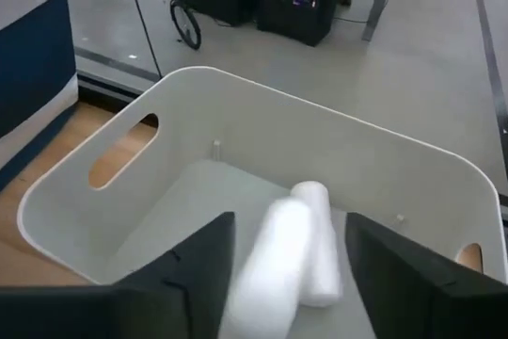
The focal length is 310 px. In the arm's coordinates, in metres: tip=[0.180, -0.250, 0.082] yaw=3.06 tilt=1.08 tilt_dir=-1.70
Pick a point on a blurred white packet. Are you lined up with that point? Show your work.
Blurred white packet: pixel (271, 253)
Going straight down, the gripper lands at: (276, 282)
Offset right in the image: about -0.002 m
Offset up in the image: about 0.017 m
Image right, in the arm's axes = (cos(yaw), sin(yaw)) = (cos(3.06), sin(3.06)) = (-0.997, 0.082)
Image up, in the arm's axes = (-sin(yaw), cos(yaw)) = (-0.082, -0.997)
Move = offset right * image right + offset up * image up = -0.002 * (-0.997, 0.082) + 0.017 * (-0.082, -0.997) = (0.001, -0.017) m
Goal = tip + move = (0.180, -0.250) + (0.001, -0.017) = (0.181, -0.267) m
Distance to move = sqrt(0.001^2 + (-0.017)^2) = 0.017 m
Lined up (within 0.02 m)? 0.017 < 0.02, so yes
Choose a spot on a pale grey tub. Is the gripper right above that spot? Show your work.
Pale grey tub: pixel (249, 122)
Going straight down, the gripper lands at: (276, 282)
Offset right in the image: about -0.018 m
Offset up in the image: about 0.114 m
Image right, in the arm's axes = (cos(yaw), sin(yaw)) = (cos(3.06), sin(3.06)) = (-0.997, 0.082)
Image up, in the arm's axes = (-sin(yaw), cos(yaw)) = (-0.082, -0.997)
Move = offset right * image right + offset up * image up = -0.018 * (-0.997, 0.082) + 0.114 * (-0.082, -0.997) = (0.009, -0.115) m
Goal = tip + move = (0.180, -0.250) + (0.009, -0.115) = (0.189, -0.365) m
Distance to move = sqrt(0.009^2 + (-0.115)^2) = 0.115 m
Lined up (within 0.02 m)? 0.115 >= 0.02, so no
